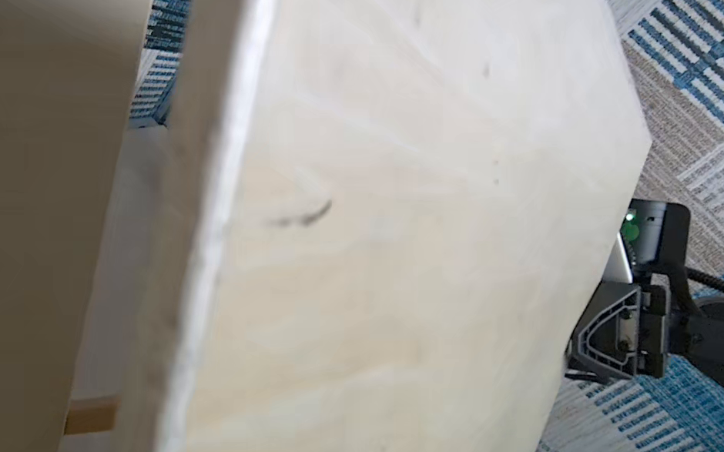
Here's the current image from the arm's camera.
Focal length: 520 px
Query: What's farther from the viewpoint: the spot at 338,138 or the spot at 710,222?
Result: Looks like the spot at 710,222.
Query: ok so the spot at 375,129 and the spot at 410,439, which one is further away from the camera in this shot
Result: The spot at 410,439 is further.
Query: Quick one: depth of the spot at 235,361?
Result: I'd estimate 2.4 in.
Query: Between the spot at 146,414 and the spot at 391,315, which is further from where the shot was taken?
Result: The spot at 391,315, by depth.
